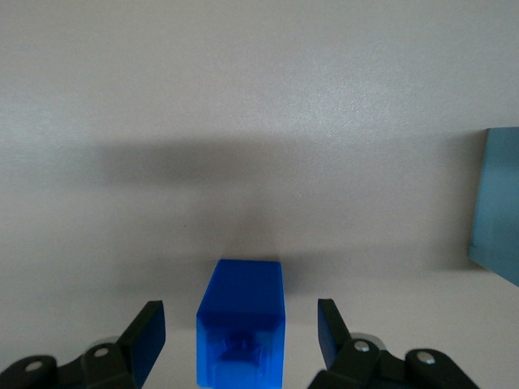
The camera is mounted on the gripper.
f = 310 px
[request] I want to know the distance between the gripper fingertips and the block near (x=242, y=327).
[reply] The block near (x=242, y=327) is 1.2 centimetres away.
